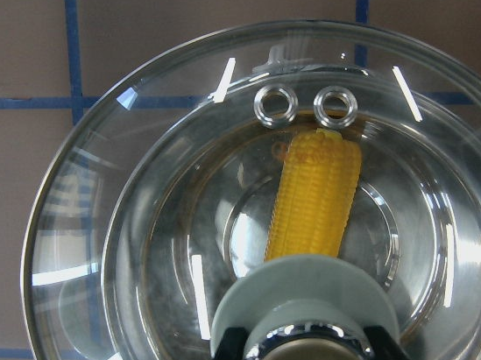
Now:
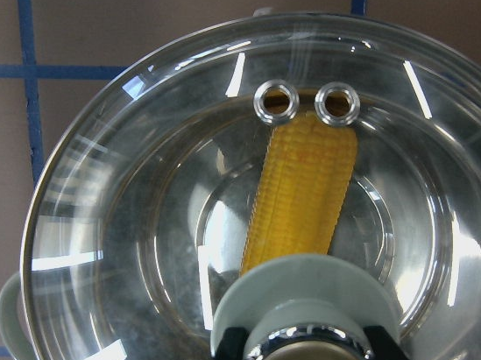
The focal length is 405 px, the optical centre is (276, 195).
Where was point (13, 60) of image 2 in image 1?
[63, 93]
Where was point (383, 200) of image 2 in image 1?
[387, 205]
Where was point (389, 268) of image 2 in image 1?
[396, 269]
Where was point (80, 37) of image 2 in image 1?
[120, 72]
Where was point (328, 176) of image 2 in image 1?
[336, 183]
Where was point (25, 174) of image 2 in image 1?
hidden
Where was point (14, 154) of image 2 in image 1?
hidden
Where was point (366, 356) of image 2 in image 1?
moved
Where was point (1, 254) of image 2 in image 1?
hidden
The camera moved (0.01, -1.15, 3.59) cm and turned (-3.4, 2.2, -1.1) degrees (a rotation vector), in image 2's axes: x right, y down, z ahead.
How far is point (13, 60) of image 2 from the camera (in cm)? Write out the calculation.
Match in image 1: (63, 93)
Lens distortion: small
Without the rotation = (63, 93) rotated by (3.4, -2.2, 1.1) degrees = (41, 60)
Shift in x = 41 - 13 = 28 px
Pixels from centre = 41 - 276 = -235 px
Depth = (focal length × move right - pixels from centre × move ahead) / shift = (405 × 0.01 - (-235) × 3.59) / 28 = (4.05 - (-843.65)) / 28 = 847.7 / 28 = 30.3 cm
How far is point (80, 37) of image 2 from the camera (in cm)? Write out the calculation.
Match in image 1: (120, 72)
Lens distortion: small
Without the rotation = (120, 72) rotated by (3.4, -2.2, 1.1) degrees = (101, 40)
Shift in x = 101 - 80 = 21 px
Pixels from centre = 101 - 276 = -175 px
Depth = (focal length × move right - pixels from centre × move ahead) / shift = (405 × 0.01 - (-175) × 3.59) / 21 = (4.05 - (-628.25)) / 21 = 632.3 / 21 = 30.1 cm
